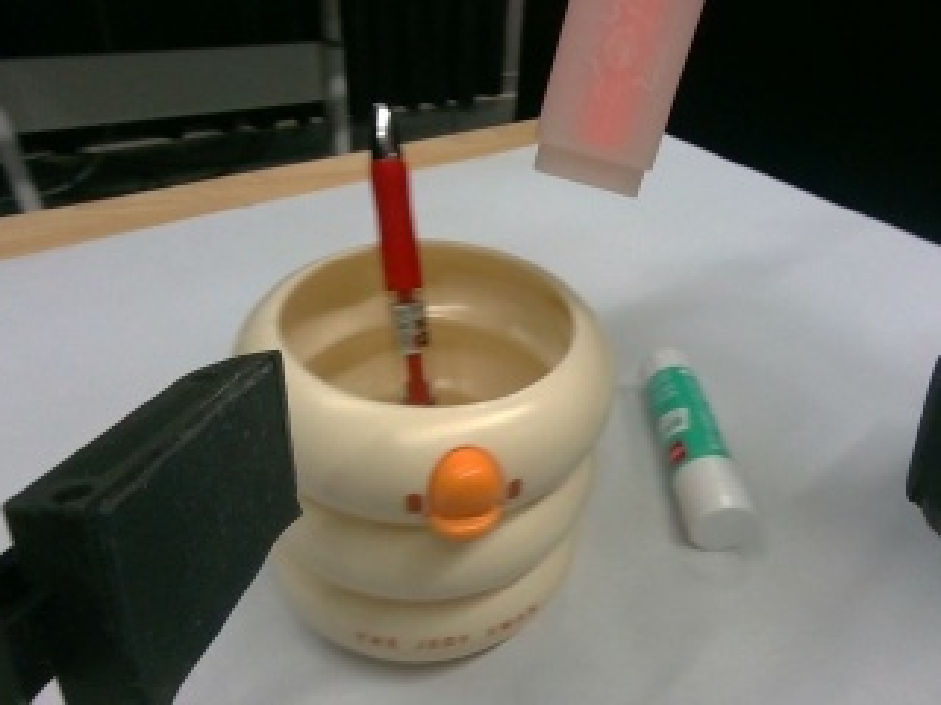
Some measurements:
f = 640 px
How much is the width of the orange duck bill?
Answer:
Maybe 0.7 inches.
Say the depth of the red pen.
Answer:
7.5 inches from the camera.
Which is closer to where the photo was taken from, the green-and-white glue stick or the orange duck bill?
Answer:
Looks like the orange duck bill.
